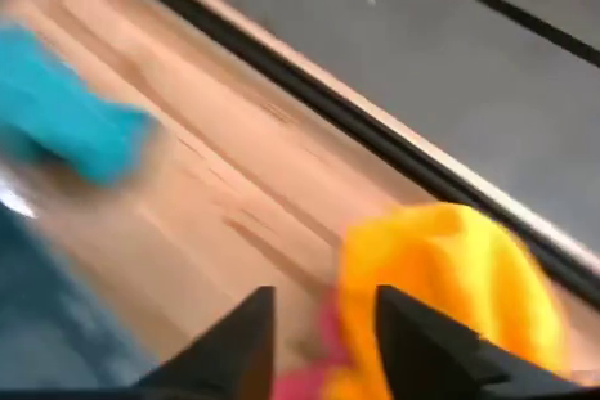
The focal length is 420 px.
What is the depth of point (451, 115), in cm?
143.8
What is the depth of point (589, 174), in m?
1.34
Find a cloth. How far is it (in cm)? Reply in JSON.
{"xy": [433, 250], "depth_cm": 26.0}
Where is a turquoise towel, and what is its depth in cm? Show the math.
Pixel: (41, 115)
Endpoints: (9, 153), (69, 69)
Apparent span = √((69 − 9)² + (153 − 69)²) = 103 px
True span ≈ 10.0 cm
Distance = focal length × true span ÷ apparent span = 420 × 10.0 ÷ 103 = 40.8 cm
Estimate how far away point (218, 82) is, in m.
0.43
